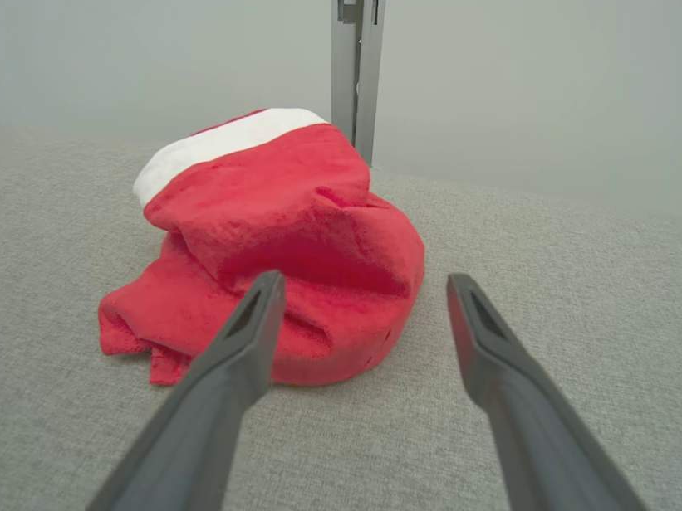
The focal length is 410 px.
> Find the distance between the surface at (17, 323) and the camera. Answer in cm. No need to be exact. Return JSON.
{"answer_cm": 23}
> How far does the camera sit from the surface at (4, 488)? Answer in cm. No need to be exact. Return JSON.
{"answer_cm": 17}
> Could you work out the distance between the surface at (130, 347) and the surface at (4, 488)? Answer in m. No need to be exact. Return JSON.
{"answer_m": 0.07}
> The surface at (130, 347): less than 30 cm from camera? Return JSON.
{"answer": true}
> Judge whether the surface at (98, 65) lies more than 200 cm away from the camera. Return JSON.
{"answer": false}
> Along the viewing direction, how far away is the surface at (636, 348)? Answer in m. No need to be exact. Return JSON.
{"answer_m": 0.23}
